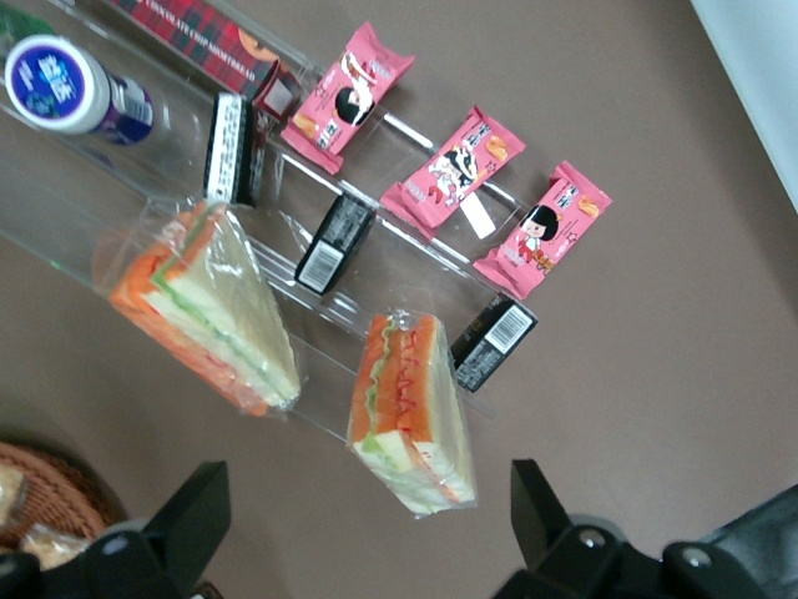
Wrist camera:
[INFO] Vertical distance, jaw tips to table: 34 cm
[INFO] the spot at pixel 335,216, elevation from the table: 14 cm
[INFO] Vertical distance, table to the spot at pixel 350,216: 14 cm
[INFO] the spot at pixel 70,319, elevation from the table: 0 cm
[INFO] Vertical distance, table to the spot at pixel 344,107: 7 cm
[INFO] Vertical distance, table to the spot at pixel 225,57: 11 cm
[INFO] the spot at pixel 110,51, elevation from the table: 3 cm
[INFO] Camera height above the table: 49 cm
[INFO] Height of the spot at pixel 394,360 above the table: 20 cm
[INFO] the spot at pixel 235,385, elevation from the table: 19 cm
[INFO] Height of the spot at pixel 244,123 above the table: 14 cm
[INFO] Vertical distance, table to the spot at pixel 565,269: 0 cm
